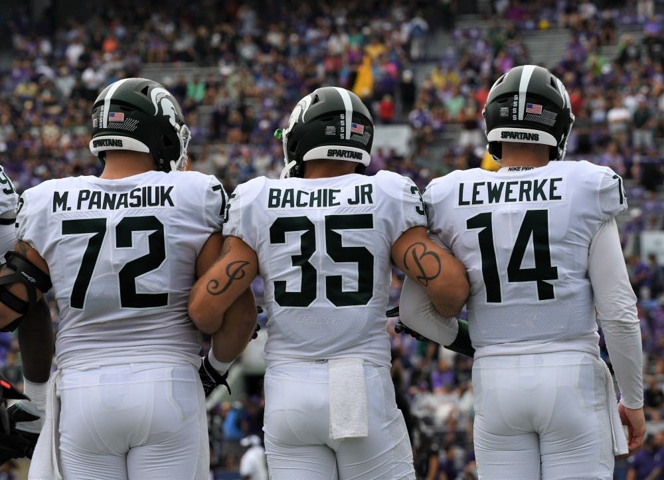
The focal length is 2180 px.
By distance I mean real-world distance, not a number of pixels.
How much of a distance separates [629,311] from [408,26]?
160 ft

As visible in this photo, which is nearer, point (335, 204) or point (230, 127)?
point (335, 204)

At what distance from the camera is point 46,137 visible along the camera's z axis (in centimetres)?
5437

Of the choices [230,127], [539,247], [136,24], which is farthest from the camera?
[136,24]

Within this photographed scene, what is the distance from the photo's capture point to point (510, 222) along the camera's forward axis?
937 cm

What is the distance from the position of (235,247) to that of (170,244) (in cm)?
29

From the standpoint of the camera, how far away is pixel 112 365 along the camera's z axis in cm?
923

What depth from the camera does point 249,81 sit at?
5716 cm

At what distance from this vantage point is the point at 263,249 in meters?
9.45

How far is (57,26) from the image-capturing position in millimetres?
67312

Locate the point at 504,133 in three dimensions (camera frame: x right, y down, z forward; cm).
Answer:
(78, -48, 980)

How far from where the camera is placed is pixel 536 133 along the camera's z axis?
9727mm

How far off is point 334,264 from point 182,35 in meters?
54.0

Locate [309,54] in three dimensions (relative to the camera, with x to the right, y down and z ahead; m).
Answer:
(-0.60, -5.01, 58.91)

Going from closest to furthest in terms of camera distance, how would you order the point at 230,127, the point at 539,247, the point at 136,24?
the point at 539,247, the point at 230,127, the point at 136,24

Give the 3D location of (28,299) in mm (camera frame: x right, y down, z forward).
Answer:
(-1346, 265, 9656)

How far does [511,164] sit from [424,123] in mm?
40582

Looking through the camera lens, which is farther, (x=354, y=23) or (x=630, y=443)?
(x=354, y=23)

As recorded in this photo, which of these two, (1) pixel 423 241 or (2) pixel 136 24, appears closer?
(1) pixel 423 241

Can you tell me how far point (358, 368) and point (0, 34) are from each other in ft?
192

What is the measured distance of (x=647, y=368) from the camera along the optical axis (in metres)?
33.0

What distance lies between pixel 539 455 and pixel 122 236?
201 cm

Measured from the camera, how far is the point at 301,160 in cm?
993
